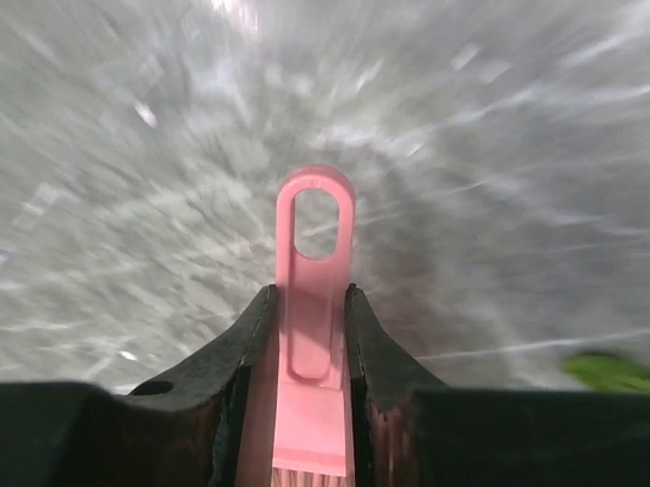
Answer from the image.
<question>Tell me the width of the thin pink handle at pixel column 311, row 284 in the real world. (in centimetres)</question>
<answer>2.1 centimetres</answer>
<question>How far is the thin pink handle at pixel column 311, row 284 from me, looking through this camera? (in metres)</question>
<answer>0.142 metres</answer>
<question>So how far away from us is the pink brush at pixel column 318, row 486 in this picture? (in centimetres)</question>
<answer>19.5 centimetres</answer>
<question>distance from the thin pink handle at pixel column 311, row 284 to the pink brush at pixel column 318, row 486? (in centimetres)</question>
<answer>10.2 centimetres</answer>
